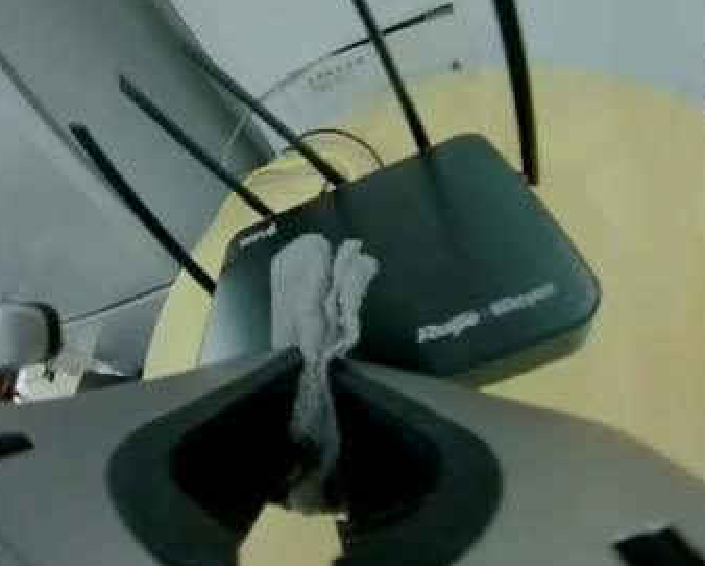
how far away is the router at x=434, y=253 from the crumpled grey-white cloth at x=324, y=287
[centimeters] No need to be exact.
10 centimeters.
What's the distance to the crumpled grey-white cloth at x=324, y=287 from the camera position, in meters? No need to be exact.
0.12 meters.
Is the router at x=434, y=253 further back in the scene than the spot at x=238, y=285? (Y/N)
N.
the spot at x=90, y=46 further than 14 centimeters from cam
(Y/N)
Y.
